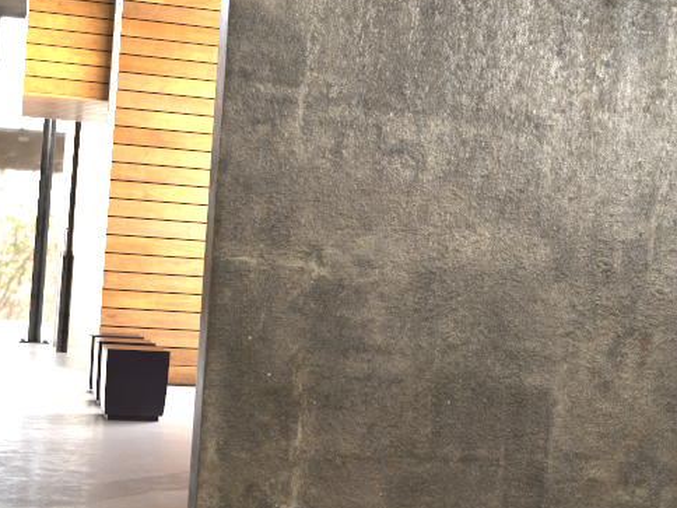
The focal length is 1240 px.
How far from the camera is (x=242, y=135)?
10.2 feet

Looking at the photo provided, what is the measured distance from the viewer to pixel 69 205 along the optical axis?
12.4m

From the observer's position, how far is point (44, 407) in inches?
284

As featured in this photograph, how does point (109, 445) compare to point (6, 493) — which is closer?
point (6, 493)

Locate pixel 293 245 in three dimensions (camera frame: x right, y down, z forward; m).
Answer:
(-0.12, -0.02, 3.15)

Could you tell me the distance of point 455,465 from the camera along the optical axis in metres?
3.25

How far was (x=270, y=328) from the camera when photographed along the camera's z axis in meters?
3.13

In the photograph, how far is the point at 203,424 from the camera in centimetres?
309

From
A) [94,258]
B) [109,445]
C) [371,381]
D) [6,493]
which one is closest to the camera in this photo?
[371,381]

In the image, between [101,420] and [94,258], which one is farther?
[94,258]

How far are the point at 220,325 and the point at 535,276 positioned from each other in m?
0.86

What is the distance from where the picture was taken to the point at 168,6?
363 inches

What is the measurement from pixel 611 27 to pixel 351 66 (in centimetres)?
75

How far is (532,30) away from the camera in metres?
3.32

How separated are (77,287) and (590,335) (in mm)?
10285

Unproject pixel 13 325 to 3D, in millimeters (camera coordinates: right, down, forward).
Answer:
(-4599, 1006, 17568)

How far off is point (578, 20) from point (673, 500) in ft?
4.38

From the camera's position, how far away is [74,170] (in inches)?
486

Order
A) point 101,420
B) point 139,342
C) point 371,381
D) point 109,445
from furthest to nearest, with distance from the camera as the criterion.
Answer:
point 139,342
point 101,420
point 109,445
point 371,381

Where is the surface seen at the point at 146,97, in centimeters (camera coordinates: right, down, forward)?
(-143, -116, 917)

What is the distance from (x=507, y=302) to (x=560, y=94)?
58 cm

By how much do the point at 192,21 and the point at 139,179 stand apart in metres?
1.26

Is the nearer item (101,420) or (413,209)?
(413,209)
